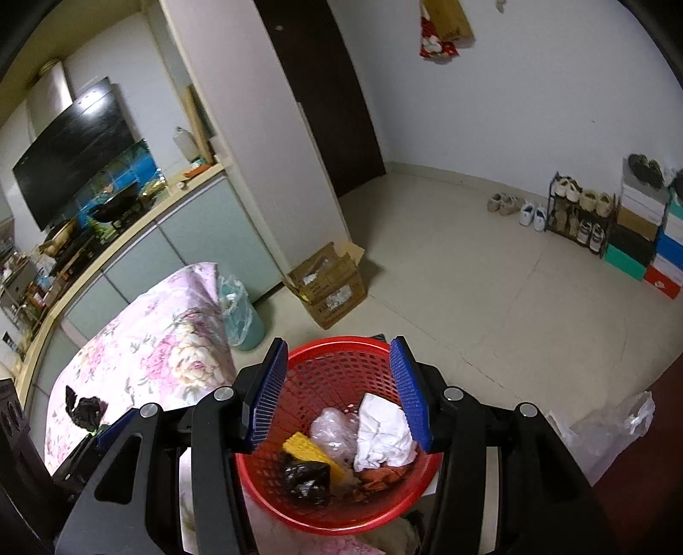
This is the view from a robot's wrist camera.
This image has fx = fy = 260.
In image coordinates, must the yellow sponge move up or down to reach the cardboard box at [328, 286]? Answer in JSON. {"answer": "up"}
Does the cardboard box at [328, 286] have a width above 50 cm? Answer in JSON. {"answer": false}
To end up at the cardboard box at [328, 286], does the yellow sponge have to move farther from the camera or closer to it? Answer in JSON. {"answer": "farther"}
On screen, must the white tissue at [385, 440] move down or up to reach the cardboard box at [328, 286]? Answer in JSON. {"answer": "up"}
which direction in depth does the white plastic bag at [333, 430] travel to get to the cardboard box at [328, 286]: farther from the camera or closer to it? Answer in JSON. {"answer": "farther"}
